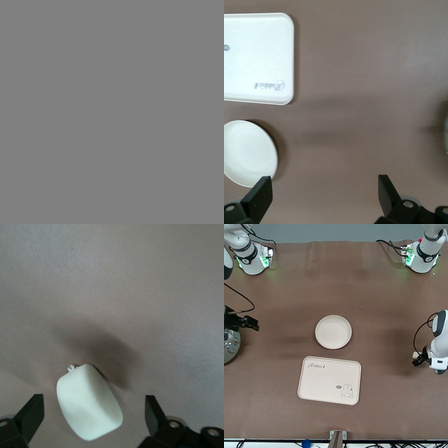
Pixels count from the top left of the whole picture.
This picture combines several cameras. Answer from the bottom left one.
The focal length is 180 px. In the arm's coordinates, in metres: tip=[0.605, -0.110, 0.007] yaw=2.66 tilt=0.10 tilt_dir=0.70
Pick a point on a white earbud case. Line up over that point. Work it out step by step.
White earbud case: at (88, 408)
Going straight down, the gripper lands at: (94, 406)
Gap right in the image ≈ -0.002 m
Gap up in the image ≈ 0.009 m
Image right, in the arm's axes = (cos(yaw), sin(yaw)) = (cos(2.66), sin(2.66)) = (-0.886, 0.463)
Image up, in the arm's axes = (-sin(yaw), cos(yaw)) = (-0.463, -0.886)
Move = gap right × image right + gap up × image up = -0.002 × (-0.886, 0.463) + 0.009 × (-0.463, -0.886) = (-0.002, -0.009) m
Goal = tip + move = (0.605, -0.110) + (-0.002, -0.009) = (0.603, -0.119) m
Length of the move = √((-0.002)² + (-0.009)²) = 0.009 m
Already lined up (within 0.02 m)? 0.009 < 0.02, so yes
